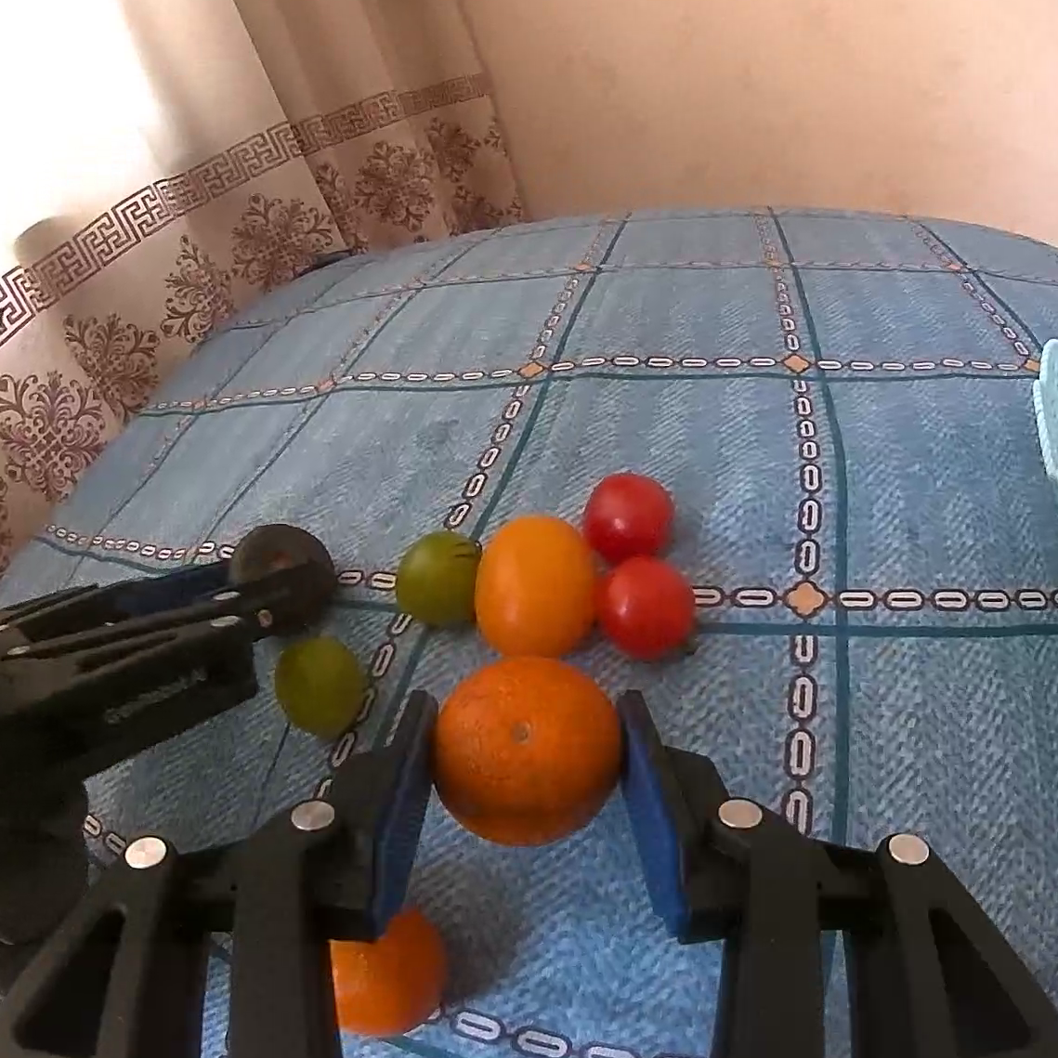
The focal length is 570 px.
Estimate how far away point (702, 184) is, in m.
0.855
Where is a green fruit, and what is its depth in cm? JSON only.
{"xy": [437, 570], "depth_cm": 16.8}
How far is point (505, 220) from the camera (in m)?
1.002
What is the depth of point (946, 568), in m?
0.141
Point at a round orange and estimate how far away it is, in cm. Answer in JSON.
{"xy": [525, 734], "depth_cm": 10.0}
